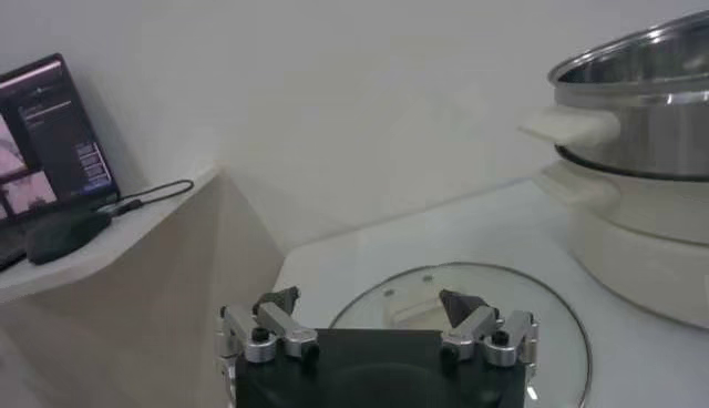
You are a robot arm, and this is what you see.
* **depth at the spot at pixel (382, 323):** 43 cm.
* **the lid near (510, 293) observed depth:** 42 cm.
* **direct distance the pot near (643, 144)–the lid near (510, 293):** 21 cm.
* **further back: the pot near (643, 144) or the spot at pixel (257, 250):** The spot at pixel (257, 250).
* **the spot at pixel (671, 246) depth estimate:** 29 cm.
